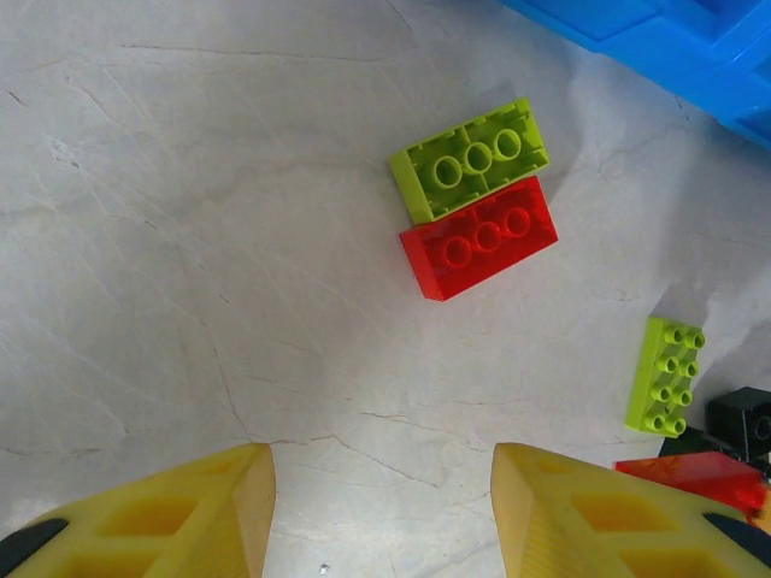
1. Verify: width of the lime green brick at 477,157 > 60mm? Answer in JSON.
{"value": false}
2. Verify: width of the red lego at 461,249 > 73mm? Answer in JSON.
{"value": false}
3. What's the range from the camera to the red lego at 461,249 (mm)? Answer in JSON.
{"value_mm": 201}
